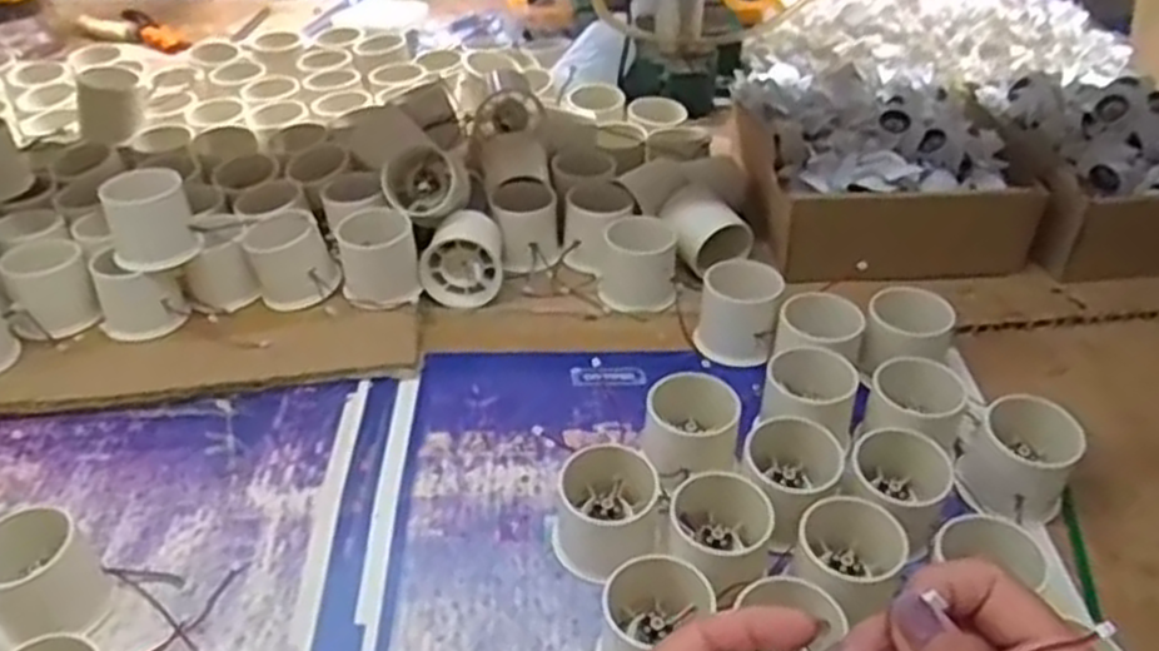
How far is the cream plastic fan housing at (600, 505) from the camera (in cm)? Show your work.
Opposite edges: (603, 443), (602, 582)
True size ≈ 7.4 cm
Size in the image = √((603 − 602)² + (582 − 443)²) = 139 px
Focal length ≈ 970 px
Distance = focal length × true size / size in the image = 970 × 7.4 / 139 = 51.6 cm
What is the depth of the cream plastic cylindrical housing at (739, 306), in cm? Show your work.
Opposite edges: (748, 259), (724, 365)
True size ≈ 7.2 cm
Size in the image = √((748 − 724)² + (365 − 259)²) = 109 px
Distance = focal length × true size / size in the image = 970 × 7.2 / 109 = 64.1 cm
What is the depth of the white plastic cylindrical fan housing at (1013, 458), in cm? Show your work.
Opposite edges: (1050, 400), (994, 513)
True size ≈ 6.8 cm
Size in the image = √((1050 − 994)² + (513 − 400)²) = 126 px
Distance = focal length × true size / size in the image = 970 × 6.8 / 126 = 52.3 cm
